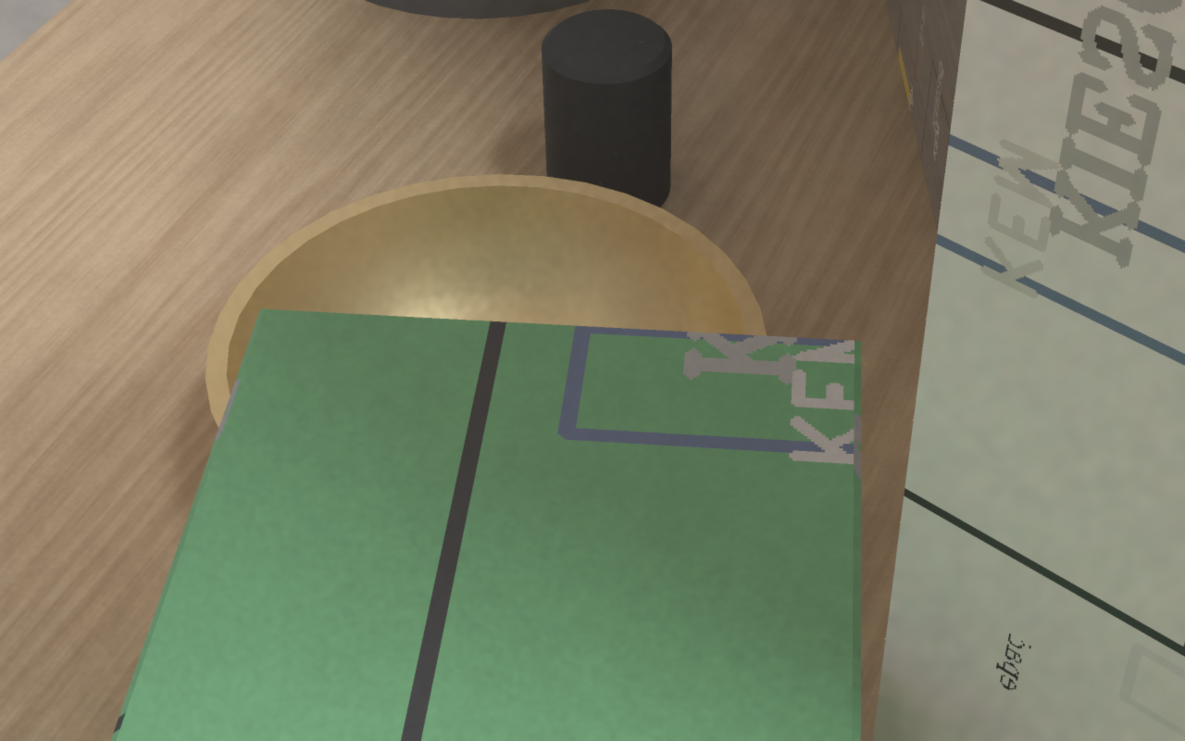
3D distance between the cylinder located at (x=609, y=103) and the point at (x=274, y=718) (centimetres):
17.5
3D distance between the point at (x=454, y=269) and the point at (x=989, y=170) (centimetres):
18.7
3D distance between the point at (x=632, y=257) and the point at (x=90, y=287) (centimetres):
9.5
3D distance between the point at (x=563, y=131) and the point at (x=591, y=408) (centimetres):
14.2
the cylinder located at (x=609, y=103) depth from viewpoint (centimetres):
32.5
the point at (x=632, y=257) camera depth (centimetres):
31.0
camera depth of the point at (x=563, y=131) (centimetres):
33.2
